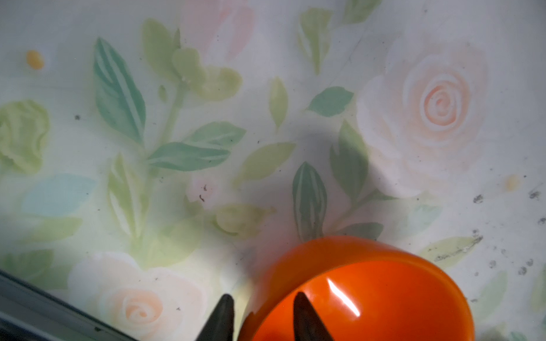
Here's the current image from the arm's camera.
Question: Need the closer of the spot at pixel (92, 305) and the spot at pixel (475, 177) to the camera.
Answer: spot at pixel (92, 305)

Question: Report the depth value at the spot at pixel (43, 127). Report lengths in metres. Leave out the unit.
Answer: 0.101

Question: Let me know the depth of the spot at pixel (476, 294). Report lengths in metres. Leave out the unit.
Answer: 0.164

